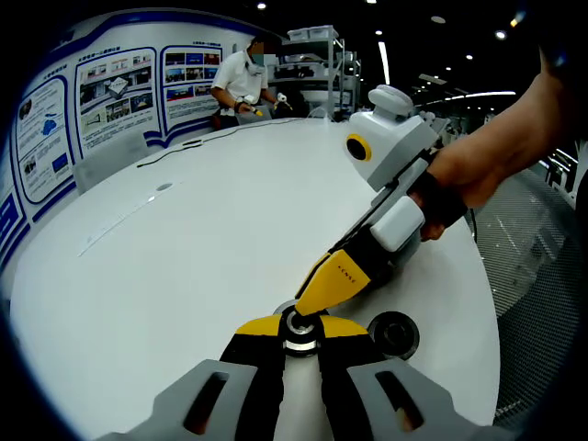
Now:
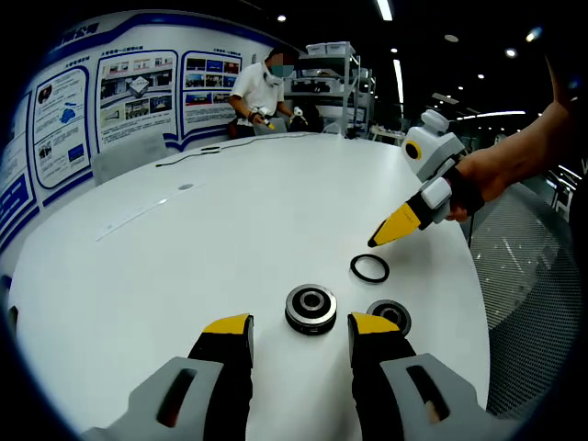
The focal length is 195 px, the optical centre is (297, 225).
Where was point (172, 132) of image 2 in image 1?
[155, 130]
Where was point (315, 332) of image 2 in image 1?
[308, 355]
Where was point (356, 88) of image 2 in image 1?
[340, 71]
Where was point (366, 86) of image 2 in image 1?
[351, 69]
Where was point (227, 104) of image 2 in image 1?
[209, 96]
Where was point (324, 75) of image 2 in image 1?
[308, 60]
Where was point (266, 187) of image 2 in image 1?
[249, 181]
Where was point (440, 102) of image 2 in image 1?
[427, 83]
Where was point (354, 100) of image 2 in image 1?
[339, 83]
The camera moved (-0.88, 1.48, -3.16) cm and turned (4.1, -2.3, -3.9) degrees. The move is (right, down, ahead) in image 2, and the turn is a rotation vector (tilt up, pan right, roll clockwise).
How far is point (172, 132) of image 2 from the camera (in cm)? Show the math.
Match in image 1: (155, 130)
Lens distortion: too large to triangulate
Depth ≈ 166.3 cm
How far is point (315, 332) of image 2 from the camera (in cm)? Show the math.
Match in image 1: (308, 355)
Lens distortion: too large to triangulate
Depth ≈ 14.0 cm
